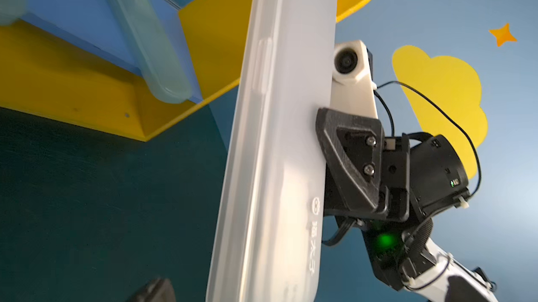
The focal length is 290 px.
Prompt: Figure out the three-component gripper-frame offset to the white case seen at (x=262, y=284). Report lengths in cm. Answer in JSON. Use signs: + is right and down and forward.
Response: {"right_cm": -1.9, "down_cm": 2.1, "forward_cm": 1.4}

